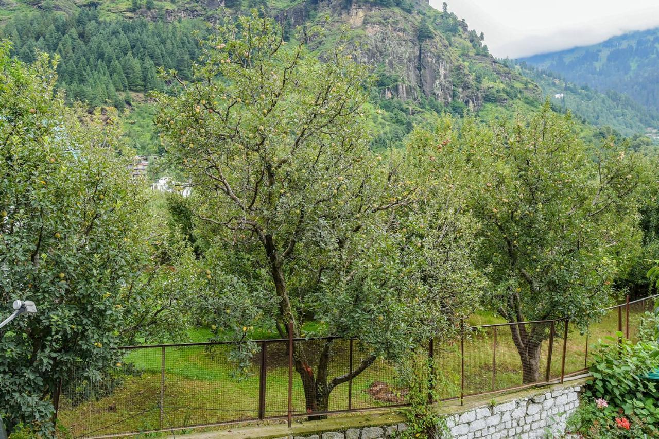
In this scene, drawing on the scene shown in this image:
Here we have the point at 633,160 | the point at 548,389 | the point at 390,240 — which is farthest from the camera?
the point at 633,160

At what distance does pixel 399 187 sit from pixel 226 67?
4469mm

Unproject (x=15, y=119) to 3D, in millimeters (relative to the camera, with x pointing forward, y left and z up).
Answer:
(7250, 5243, 1669)

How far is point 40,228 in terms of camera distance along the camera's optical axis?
19.7ft

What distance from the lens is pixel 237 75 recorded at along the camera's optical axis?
8.68 m

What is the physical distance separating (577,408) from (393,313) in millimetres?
7143

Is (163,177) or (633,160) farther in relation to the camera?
(633,160)

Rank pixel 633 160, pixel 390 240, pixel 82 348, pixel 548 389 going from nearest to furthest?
pixel 82 348 < pixel 390 240 < pixel 548 389 < pixel 633 160

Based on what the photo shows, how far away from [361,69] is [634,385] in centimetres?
1021

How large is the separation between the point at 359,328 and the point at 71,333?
14.3 ft

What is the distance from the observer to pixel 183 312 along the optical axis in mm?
7945

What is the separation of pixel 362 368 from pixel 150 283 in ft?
14.1

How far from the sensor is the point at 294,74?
9000mm

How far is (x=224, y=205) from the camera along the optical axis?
9430 millimetres

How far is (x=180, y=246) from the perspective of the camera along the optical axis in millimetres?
11047

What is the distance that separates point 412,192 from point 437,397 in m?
4.51

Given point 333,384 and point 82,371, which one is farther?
point 333,384

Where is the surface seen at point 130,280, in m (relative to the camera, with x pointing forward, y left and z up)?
(6.76, 3.10, -0.95)

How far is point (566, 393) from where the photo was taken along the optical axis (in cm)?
1084

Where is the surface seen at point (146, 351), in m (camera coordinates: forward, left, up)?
(7.59, 3.20, -2.31)

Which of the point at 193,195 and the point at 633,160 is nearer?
the point at 193,195

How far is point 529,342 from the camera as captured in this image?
36.9ft

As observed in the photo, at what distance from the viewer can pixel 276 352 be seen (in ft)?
27.3
